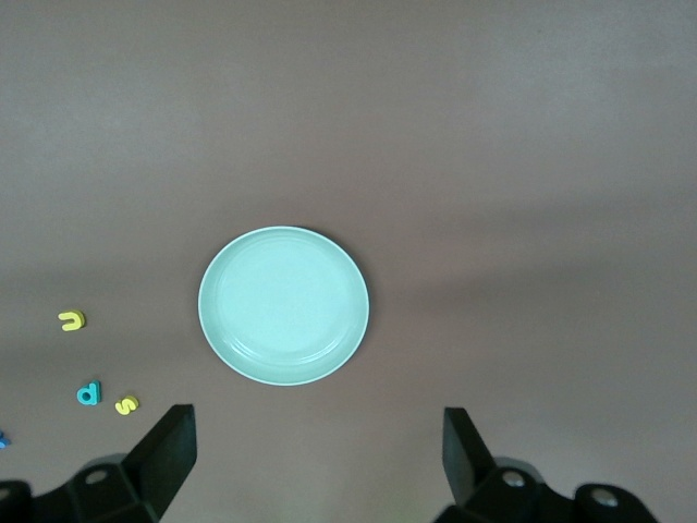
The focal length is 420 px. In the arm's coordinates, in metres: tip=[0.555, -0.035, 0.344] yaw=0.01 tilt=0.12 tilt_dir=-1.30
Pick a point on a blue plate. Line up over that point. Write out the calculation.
Blue plate: at (284, 294)
Where the gripper would land: (329, 249)
Offset right in the image ~ -0.056 m
Offset up in the image ~ -0.057 m
Image right, in the arm's axes = (cos(yaw), sin(yaw)) = (cos(0.01), sin(0.01)) = (1.000, 0.010)
Image up, in the arm's axes = (-sin(yaw), cos(yaw)) = (-0.010, 1.000)
Move = offset right * image right + offset up * image up = -0.056 * (1.000, 0.010) + (-0.057) * (-0.010, 1.000) = (-0.055, -0.058) m
Target = tip + move = (0.555, -0.035) + (-0.055, -0.058) = (0.500, -0.093) m
Distance to move = sqrt((-0.055)**2 + (-0.058)**2) = 0.080 m
Lined up before the move (within 0.02 m)? 0.080 >= 0.02, so no
